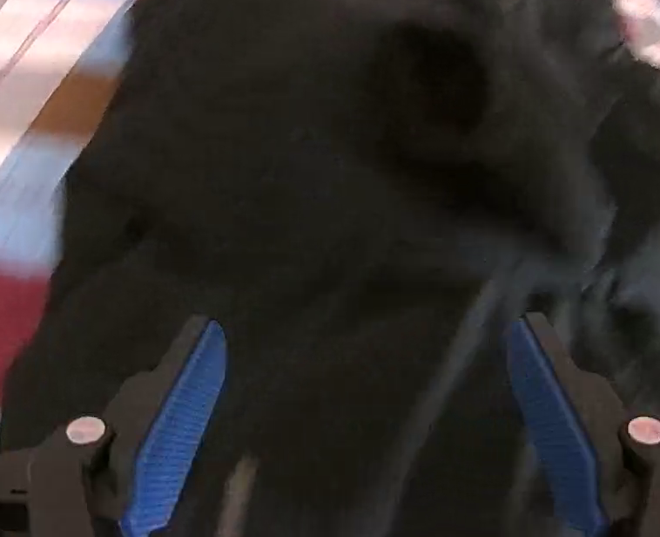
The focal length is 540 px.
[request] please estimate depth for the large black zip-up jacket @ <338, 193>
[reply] approx. 21.7 centimetres
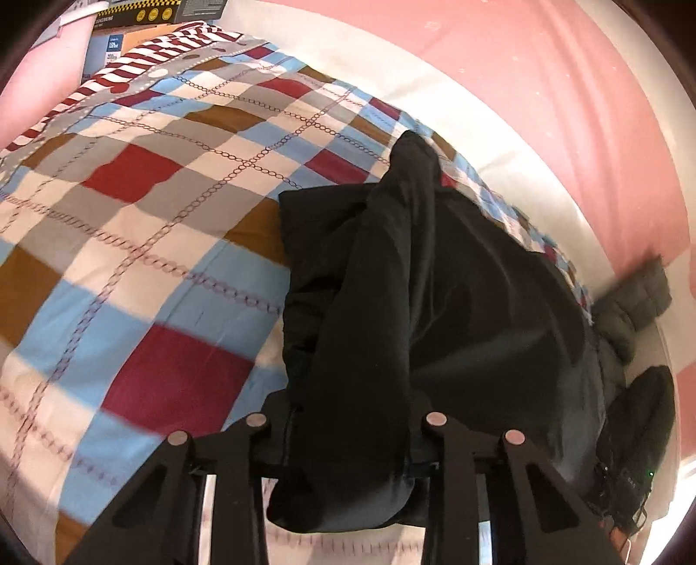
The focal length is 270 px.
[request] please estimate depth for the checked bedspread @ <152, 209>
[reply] approx. 16.3 centimetres
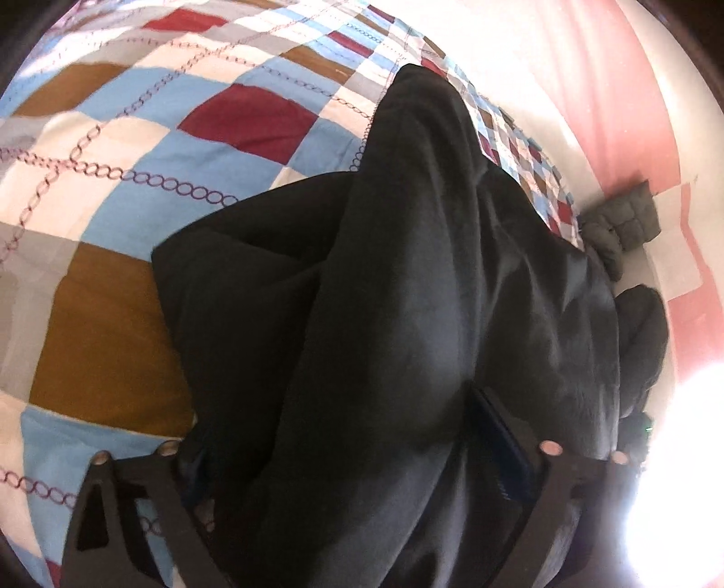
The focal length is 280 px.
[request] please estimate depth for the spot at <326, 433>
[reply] approx. 6.6 centimetres
